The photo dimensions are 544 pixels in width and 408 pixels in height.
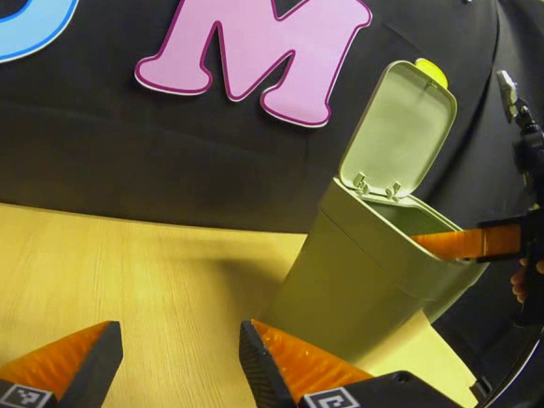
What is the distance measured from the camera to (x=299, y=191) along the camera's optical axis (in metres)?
0.64

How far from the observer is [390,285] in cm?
26.7

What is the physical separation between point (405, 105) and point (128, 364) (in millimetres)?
503

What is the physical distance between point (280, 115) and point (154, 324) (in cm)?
42.6

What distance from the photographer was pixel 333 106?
53.8 cm

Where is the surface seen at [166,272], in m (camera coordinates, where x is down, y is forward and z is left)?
(0.131, 0.462, 0.170)

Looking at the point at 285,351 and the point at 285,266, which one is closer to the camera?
the point at 285,351

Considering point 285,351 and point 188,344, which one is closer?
point 285,351

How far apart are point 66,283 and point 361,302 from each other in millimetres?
390

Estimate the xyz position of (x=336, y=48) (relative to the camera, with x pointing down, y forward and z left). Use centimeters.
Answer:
(-30.3, 45.9, -13.6)

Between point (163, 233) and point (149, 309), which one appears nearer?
point (149, 309)

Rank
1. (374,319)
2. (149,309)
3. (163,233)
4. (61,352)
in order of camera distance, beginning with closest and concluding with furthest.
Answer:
(61,352), (374,319), (149,309), (163,233)

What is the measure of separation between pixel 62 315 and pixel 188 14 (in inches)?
19.81

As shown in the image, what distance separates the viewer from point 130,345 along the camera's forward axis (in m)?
0.30

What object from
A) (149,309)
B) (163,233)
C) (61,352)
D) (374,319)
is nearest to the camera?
(61,352)

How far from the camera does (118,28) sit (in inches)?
11.89

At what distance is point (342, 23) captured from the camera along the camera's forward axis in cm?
43.4

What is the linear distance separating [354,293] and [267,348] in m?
0.21

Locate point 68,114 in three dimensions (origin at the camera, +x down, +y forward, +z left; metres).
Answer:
(-0.156, 0.350, 0.295)

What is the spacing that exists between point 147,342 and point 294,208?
447 mm

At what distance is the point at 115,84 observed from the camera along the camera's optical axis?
35.5cm

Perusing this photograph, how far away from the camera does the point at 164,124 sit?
0.43m

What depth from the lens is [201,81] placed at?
40.6cm
